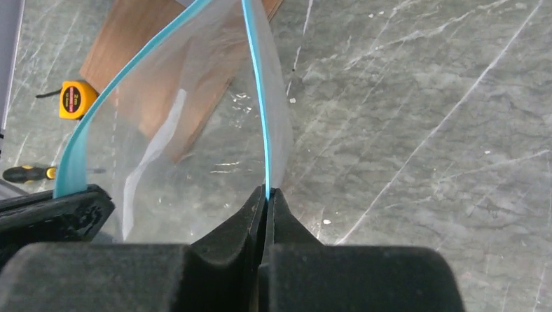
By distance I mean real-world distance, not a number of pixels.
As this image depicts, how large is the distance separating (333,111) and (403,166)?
9.3 cm

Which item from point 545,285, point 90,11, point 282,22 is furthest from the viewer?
point 90,11

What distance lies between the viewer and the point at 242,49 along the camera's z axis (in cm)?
36.6

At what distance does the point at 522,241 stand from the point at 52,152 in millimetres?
640

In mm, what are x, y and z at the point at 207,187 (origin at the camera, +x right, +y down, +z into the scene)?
(-89, 41, 393)

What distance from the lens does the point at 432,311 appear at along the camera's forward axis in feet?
0.094

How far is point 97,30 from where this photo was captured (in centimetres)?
45.9

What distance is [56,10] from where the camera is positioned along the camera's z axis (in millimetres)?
490

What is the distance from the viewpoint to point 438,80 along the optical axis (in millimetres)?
296

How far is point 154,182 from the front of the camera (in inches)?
16.68

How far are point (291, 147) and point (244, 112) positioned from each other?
2.93 inches

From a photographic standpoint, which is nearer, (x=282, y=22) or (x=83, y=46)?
(x=282, y=22)

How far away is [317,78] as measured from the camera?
0.340 m

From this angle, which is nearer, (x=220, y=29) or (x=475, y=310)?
(x=475, y=310)

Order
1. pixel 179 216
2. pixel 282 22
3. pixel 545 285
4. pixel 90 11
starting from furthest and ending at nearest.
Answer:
pixel 90 11
pixel 179 216
pixel 282 22
pixel 545 285

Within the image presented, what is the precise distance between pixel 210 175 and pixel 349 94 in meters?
0.197

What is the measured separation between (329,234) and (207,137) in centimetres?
19.2

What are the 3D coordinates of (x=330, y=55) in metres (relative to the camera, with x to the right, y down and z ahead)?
(0.060, -0.111, 0.334)

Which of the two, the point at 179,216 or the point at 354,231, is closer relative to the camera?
the point at 354,231

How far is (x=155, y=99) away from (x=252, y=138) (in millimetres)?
150

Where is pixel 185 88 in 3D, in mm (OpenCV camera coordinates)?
(-117, -88, 396)

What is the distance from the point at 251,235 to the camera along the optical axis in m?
0.088

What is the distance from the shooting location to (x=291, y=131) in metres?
0.347
